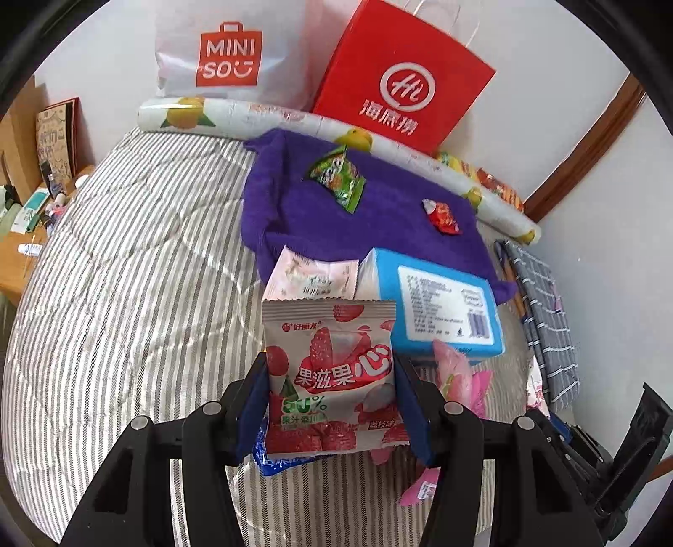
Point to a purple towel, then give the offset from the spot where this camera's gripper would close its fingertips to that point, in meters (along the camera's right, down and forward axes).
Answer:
(370, 210), offset (0.051, -0.143, 0.197)

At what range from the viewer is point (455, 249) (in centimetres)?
36.3

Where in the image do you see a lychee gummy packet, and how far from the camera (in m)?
(332,374), 0.105 m

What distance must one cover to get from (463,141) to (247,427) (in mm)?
654

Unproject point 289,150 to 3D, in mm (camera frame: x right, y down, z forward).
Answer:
(-58, -189, 305)

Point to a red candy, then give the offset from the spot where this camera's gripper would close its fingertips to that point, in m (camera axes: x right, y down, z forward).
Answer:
[440, 214], offset (0.168, -0.156, 0.235)

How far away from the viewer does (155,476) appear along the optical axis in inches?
1.77

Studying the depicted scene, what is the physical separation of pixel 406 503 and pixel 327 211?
0.316 m

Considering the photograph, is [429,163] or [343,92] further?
[429,163]

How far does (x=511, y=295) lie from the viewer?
1.019 ft

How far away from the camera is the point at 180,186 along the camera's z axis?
0.790ft

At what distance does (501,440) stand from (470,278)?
22.0 cm

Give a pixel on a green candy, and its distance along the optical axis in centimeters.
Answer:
(336, 177), 28.3 centimeters

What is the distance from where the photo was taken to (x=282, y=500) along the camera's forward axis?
0.142m

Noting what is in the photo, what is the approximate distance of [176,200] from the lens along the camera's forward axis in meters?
0.232

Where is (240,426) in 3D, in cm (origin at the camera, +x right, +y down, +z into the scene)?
(-2.8, 4.0, 6.7)

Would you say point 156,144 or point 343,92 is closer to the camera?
point 156,144

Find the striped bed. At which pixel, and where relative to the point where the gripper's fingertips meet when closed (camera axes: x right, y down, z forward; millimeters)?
[125,274], offset (-184, -51, 45)

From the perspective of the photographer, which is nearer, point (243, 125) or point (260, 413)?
point (260, 413)

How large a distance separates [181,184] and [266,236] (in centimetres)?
15.3

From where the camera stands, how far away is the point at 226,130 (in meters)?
0.287

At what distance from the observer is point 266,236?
199 mm
